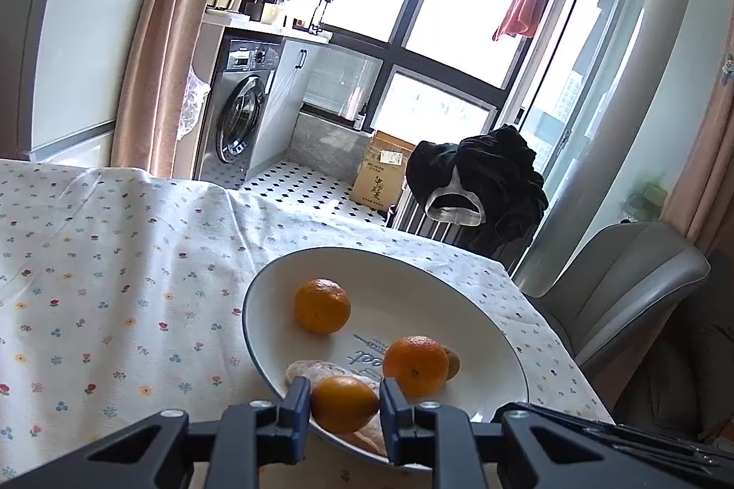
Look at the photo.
How wide do my fingers need to spread to hold the smooth yellow-orange citrus fruit located at (322,307)? Give it in inches. Just the number.
1.5

how far apart the white bowl located at (395,299) and the smooth yellow-orange citrus fruit located at (322,307)
Give it in inches. Just the number.
3.4

The smooth yellow-orange citrus fruit located at (322,307) — depth? Give it in inches. Just the number.
11.0

Where along the depth axis is the white bowl located at (395,299), counting from the camera? Give it in inches. Just the number.
13.6

